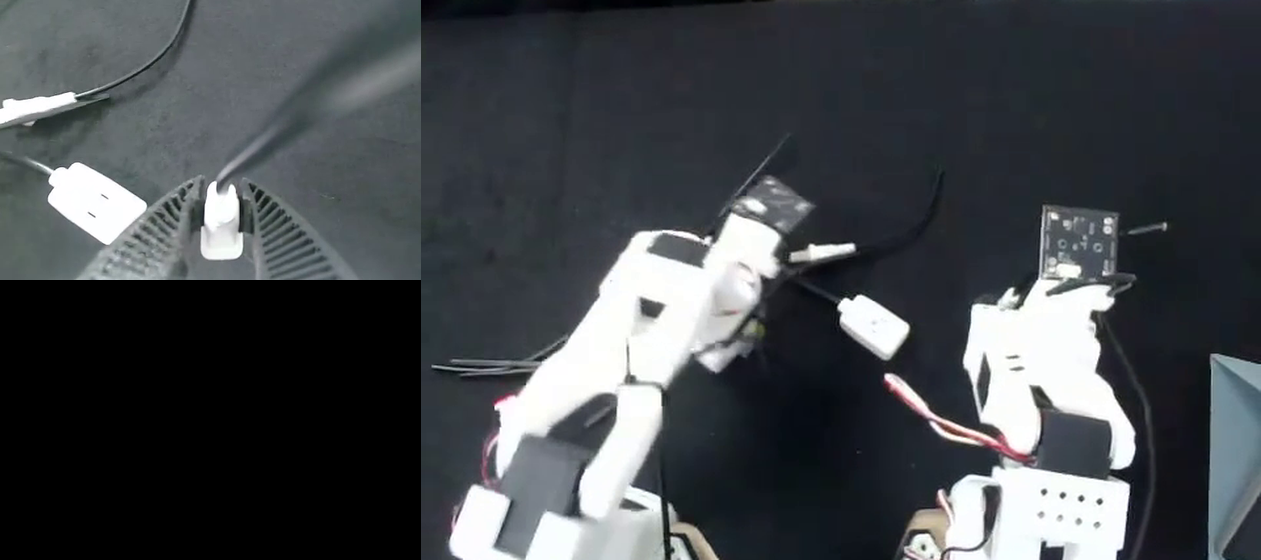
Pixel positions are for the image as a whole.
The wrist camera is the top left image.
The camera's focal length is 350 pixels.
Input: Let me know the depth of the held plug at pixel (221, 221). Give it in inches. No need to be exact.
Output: 5
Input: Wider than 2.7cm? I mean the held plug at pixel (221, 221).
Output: No
